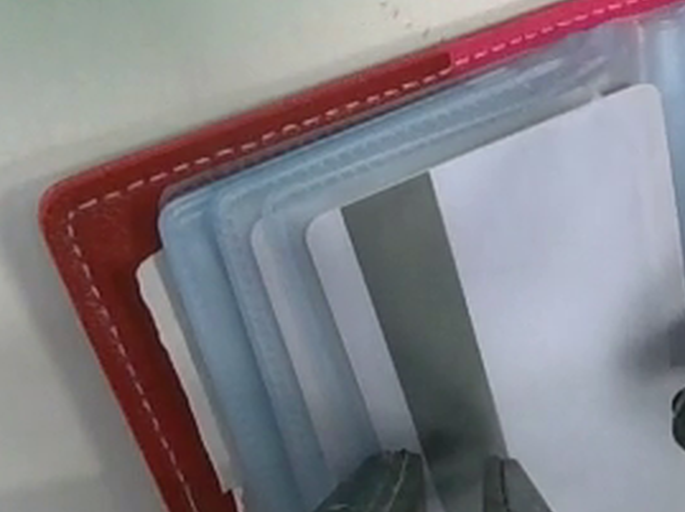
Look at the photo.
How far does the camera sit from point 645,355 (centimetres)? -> Looks like 15.9cm.
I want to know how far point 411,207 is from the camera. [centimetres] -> It's about 13.7cm away.
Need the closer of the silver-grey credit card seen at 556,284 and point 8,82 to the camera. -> Looks like point 8,82.
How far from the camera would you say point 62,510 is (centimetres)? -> Looks like 14.3cm.
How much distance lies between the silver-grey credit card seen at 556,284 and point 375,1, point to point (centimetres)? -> That's roughly 4.9cm.
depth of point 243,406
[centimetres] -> I'd say 14.2cm.
